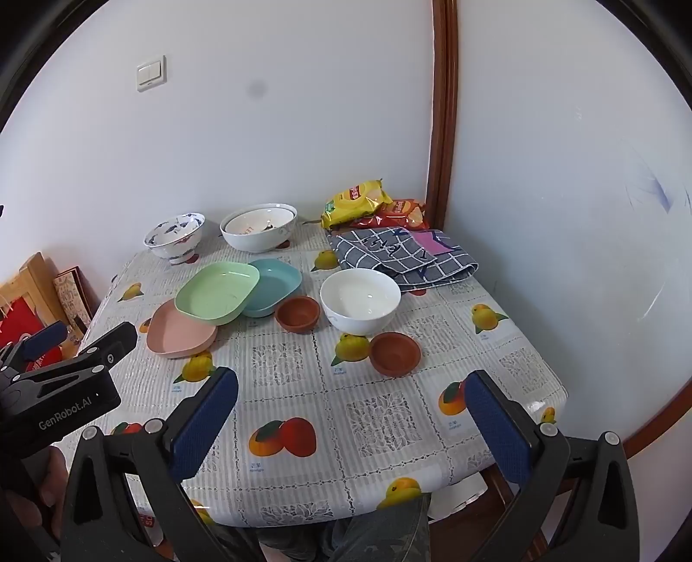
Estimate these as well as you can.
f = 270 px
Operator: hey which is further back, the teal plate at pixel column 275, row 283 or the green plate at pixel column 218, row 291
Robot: Measured from the camera, the farther of the teal plate at pixel column 275, row 283 and the green plate at pixel column 218, row 291 is the teal plate.
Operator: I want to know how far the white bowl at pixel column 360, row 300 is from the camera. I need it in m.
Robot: The camera is separated from the white bowl at pixel column 360, row 300 by 0.451 m.
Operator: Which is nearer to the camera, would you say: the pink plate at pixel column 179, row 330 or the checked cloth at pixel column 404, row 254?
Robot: Of the checked cloth at pixel column 404, row 254 and the pink plate at pixel column 179, row 330, the one nearer the lens is the pink plate.
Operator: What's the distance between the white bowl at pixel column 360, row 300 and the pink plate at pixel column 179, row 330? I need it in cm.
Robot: Measured in 3D, the distance from the white bowl at pixel column 360, row 300 to the pink plate at pixel column 179, row 330 is 32.8 cm.
